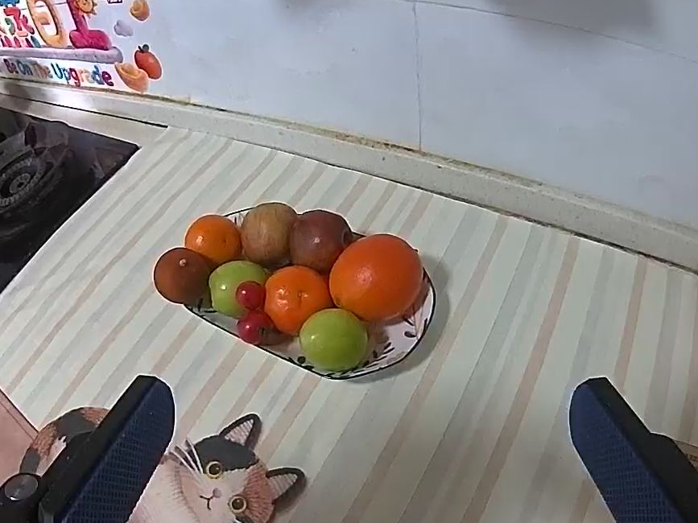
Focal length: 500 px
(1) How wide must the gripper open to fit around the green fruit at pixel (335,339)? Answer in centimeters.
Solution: I'd say 5.7 cm.
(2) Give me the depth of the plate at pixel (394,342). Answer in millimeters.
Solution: 451 mm or so.
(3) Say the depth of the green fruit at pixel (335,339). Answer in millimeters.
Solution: 405 mm or so.
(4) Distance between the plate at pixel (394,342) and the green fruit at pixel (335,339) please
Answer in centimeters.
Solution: They're about 7.0 cm apart.
